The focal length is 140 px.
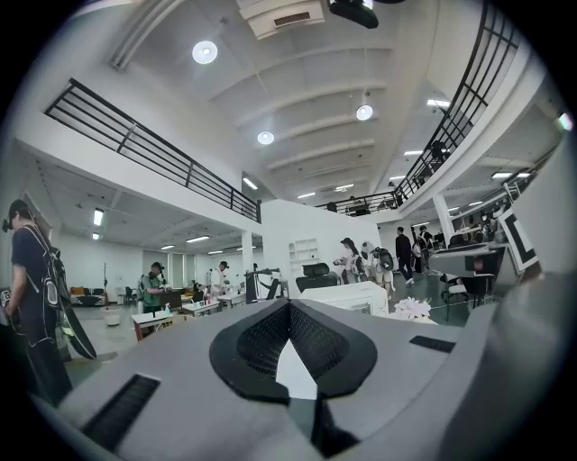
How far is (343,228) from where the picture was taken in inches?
171.86

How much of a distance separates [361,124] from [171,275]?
39.484 ft

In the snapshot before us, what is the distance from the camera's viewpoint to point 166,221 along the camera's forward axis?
10.594ft

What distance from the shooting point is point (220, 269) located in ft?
10.860

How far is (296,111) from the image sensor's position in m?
4.157

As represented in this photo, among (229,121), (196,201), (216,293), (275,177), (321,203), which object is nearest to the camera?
(196,201)

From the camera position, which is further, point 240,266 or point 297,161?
point 240,266

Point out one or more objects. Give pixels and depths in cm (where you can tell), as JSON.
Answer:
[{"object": "railed balcony", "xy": [152, 152]}, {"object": "black office chair", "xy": [315, 269], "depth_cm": 154.7}, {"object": "white toaster oven", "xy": [347, 294], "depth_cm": 58.4}]

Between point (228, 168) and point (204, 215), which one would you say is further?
point (228, 168)

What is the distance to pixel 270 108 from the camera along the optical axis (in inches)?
152.70

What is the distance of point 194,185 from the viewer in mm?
2762

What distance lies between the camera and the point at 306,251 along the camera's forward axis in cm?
446.8

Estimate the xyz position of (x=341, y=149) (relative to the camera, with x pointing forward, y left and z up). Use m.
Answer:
(5.977, -2.637, 4.107)

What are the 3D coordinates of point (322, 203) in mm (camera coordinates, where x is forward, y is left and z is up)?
(10459, -2659, 2251)

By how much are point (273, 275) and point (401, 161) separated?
8.842 metres

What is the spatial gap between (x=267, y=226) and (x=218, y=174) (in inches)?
99.91

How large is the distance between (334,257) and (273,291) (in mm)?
2813

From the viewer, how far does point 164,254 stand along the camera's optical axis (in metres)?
5.773
